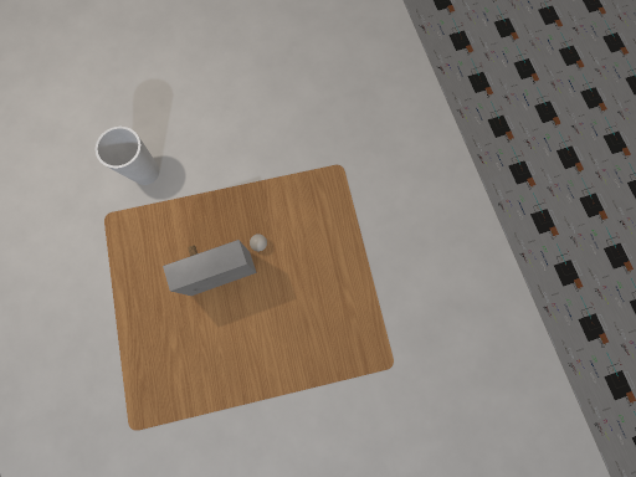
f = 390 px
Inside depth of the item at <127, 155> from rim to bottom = 9.6cm
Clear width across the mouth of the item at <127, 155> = 5.9cm
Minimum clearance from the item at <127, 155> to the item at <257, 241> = 19.7cm
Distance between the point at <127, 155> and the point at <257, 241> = 26.2cm
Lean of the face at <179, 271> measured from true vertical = 90 degrees
